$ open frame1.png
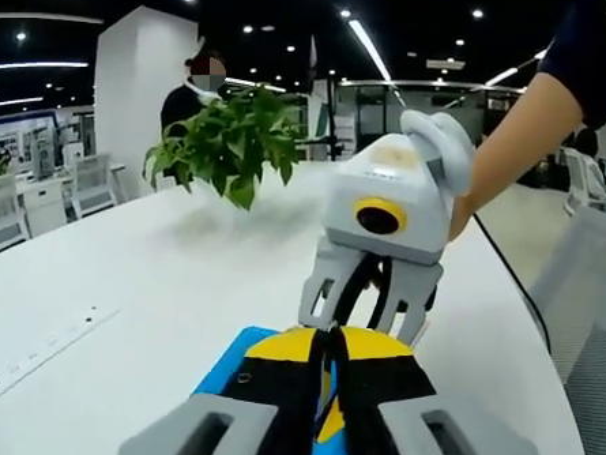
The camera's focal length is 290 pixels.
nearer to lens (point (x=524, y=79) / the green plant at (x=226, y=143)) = The green plant at (x=226, y=143)
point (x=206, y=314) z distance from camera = 14.4 inches
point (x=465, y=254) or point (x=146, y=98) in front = Point (x=465, y=254)
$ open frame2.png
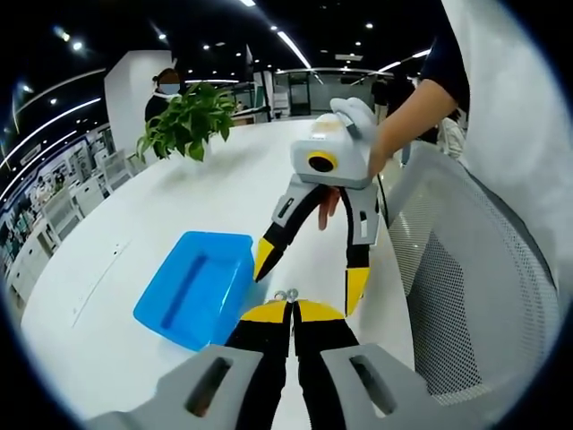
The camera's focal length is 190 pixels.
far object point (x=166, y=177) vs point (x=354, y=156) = Point (x=166, y=177)
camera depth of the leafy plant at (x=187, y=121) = 18.0 inches
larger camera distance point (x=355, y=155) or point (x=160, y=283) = Point (x=160, y=283)
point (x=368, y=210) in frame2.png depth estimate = 6.9 inches
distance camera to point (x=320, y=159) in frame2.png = 6.0 inches
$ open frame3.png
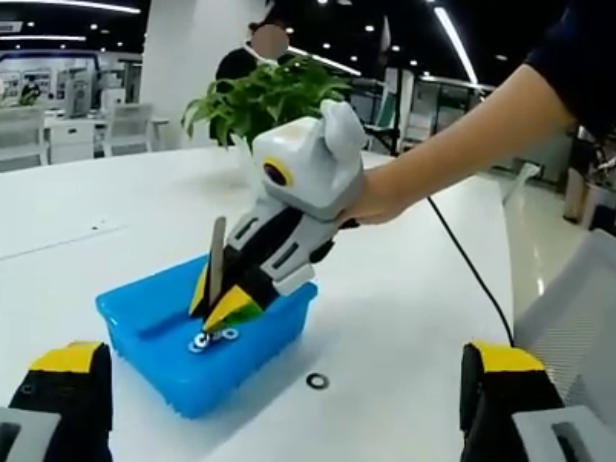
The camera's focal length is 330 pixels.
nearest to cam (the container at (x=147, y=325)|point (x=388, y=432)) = Point (x=388, y=432)
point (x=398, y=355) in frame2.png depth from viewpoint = 5.5 inches
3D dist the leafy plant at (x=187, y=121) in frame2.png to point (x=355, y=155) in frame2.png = 20.9 inches
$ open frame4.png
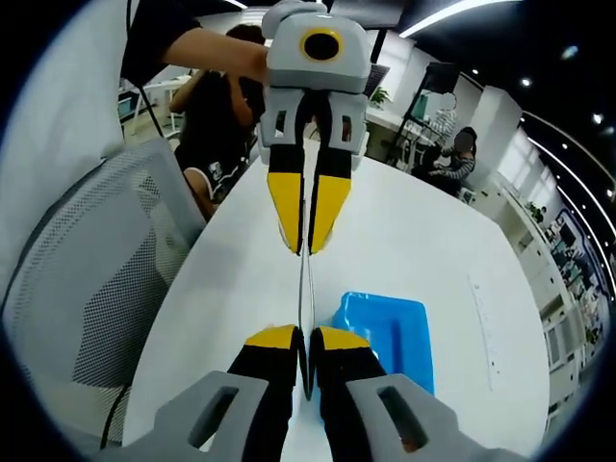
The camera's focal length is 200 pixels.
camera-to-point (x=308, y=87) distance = 5.0 inches
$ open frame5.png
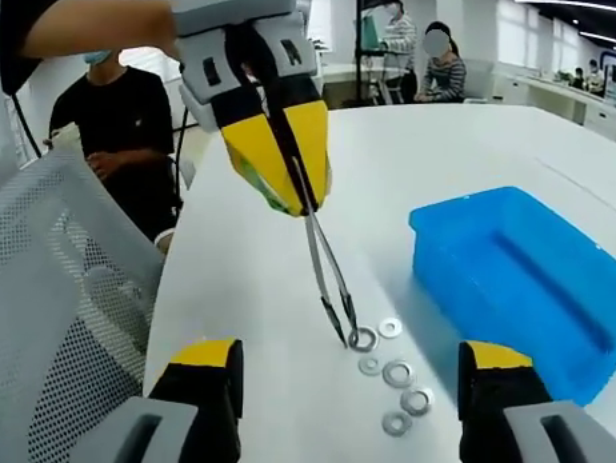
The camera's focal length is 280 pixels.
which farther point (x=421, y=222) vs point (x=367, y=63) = Point (x=367, y=63)
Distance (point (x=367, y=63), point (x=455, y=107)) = 57.1 inches
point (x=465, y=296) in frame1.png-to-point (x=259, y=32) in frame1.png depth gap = 133.8 inches
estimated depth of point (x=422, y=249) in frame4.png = 15.5 inches
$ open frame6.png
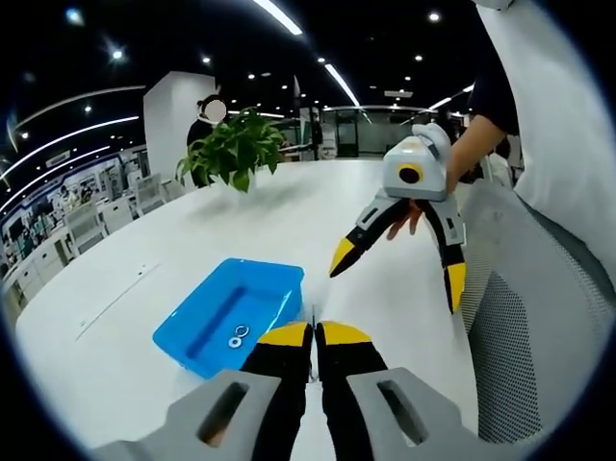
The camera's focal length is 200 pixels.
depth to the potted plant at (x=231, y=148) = 20.3 inches
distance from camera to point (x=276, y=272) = 10.0 inches
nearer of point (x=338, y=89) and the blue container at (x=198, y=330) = The blue container at (x=198, y=330)
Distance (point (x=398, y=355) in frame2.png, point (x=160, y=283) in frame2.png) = 12.2 inches
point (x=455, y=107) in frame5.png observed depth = 27.3 inches
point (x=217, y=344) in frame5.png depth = 3.7 inches
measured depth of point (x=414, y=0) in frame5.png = 122.8 inches
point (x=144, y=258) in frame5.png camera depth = 9.6 inches
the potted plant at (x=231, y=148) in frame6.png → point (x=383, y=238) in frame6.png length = 18.4 inches
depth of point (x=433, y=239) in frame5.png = 6.4 inches
